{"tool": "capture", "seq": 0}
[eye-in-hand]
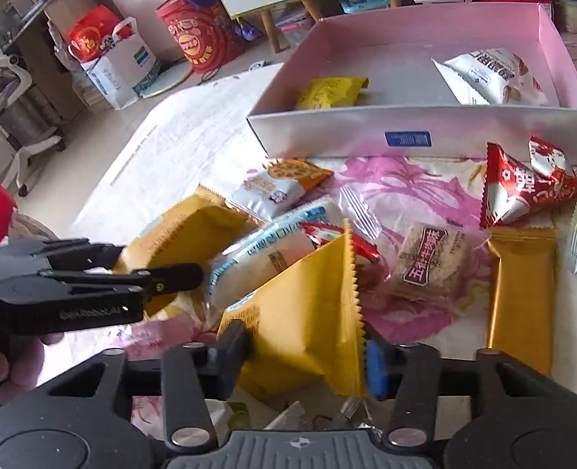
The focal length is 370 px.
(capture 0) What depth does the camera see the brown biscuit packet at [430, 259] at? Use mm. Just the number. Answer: 176
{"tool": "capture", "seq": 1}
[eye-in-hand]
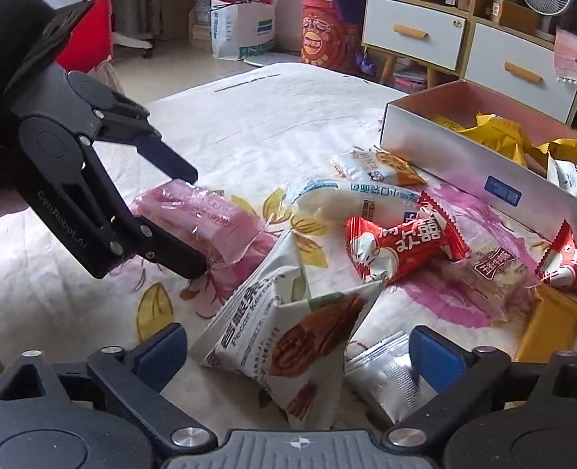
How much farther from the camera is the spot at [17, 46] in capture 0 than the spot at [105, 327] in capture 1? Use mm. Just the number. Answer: 1297
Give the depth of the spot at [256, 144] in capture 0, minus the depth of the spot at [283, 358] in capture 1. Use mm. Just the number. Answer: 223
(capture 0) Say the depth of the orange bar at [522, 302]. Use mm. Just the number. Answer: 154
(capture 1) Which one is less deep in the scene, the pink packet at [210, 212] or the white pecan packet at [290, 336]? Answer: white pecan packet
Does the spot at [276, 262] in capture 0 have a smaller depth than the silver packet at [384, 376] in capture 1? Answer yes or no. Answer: No.
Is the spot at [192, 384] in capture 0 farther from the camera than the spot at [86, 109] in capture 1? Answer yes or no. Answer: No.
